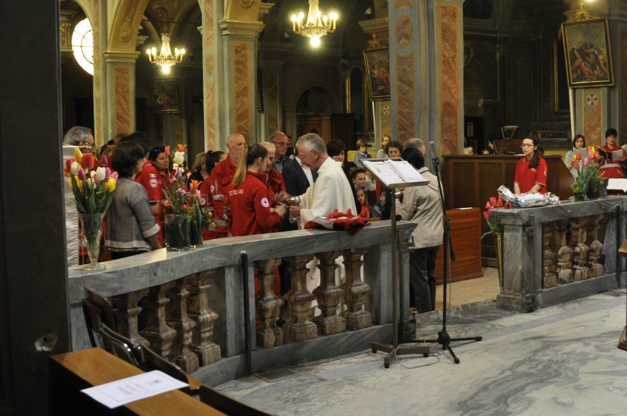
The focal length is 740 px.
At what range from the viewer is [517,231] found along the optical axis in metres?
6.75

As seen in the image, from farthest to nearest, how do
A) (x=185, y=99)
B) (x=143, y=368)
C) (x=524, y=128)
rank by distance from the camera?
(x=185, y=99) → (x=524, y=128) → (x=143, y=368)

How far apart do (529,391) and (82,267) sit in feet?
8.70

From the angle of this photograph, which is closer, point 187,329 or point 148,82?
point 187,329

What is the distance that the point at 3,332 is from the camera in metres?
2.46

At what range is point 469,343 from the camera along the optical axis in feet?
18.1

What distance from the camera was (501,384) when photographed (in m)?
4.54

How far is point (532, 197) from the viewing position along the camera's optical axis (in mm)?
7063

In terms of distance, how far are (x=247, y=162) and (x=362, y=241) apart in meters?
1.18

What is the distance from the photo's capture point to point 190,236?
4648mm

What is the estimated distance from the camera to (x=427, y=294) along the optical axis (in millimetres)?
6532

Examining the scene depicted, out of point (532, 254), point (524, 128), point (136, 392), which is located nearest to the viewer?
point (136, 392)

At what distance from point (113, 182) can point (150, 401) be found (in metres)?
2.12

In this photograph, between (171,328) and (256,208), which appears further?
(256,208)

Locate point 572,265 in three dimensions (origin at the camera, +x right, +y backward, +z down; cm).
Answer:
(262, -742, 58)

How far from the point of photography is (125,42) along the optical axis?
18903 millimetres

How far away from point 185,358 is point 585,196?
4.88 metres

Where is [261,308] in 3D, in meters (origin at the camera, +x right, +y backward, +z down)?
(-0.36, -5.05, 0.68)

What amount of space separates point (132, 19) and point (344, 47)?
8035 mm

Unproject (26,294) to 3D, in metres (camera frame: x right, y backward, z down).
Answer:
(-0.96, -2.49, 0.29)

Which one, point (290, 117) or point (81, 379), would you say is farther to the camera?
point (290, 117)

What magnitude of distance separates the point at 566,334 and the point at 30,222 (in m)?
4.43

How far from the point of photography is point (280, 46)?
2340 cm
